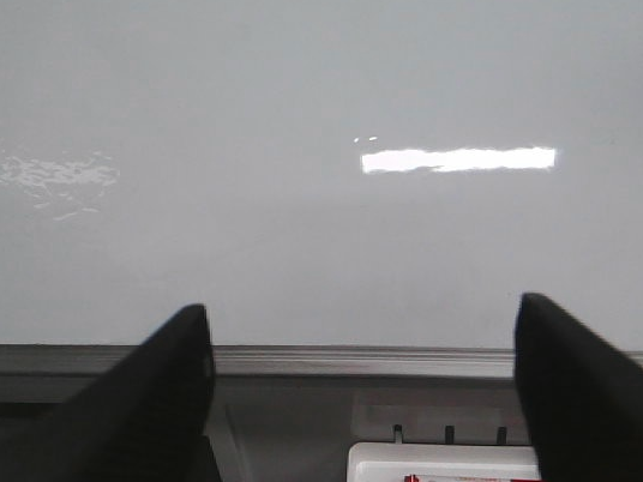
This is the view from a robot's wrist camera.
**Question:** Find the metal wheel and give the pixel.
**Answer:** Not visible

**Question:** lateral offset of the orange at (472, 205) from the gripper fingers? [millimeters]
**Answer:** No orange in this image

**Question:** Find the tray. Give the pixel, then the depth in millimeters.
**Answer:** (443, 461), 454 mm

